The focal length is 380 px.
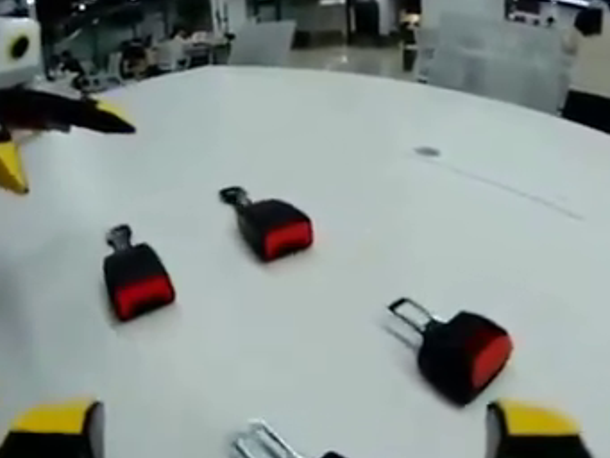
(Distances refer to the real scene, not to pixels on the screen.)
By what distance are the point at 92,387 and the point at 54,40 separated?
22.536ft

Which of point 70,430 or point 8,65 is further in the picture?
point 8,65

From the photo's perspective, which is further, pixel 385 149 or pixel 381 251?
pixel 385 149

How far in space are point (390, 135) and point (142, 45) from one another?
5.930m

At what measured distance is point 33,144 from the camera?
0.783 meters

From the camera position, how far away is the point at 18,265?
1.045 ft

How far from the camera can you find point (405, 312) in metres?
0.261

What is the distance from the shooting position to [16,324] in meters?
0.244

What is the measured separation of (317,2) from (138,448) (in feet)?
21.743

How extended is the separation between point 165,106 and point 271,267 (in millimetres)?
804

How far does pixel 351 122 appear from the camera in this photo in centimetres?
68.5

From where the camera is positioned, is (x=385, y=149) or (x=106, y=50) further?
(x=106, y=50)

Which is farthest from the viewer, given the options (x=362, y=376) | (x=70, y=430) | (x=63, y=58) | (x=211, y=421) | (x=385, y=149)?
(x=63, y=58)

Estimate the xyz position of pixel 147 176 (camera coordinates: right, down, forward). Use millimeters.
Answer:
(-223, -77, 501)

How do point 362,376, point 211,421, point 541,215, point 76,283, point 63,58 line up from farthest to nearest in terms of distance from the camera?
point 63,58 > point 541,215 > point 76,283 > point 362,376 > point 211,421

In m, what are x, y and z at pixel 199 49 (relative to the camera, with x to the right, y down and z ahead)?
(-1.544, -2.728, 5.070)

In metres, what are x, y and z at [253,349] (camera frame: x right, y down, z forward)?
(-0.033, 0.079, 0.235)

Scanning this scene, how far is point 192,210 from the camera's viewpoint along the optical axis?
40.4cm

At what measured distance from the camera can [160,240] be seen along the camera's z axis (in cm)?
35.2

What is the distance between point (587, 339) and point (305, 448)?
8.73 inches

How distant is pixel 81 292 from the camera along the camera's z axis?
28.4cm

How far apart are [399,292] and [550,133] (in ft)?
2.204

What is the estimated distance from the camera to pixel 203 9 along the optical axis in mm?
5468
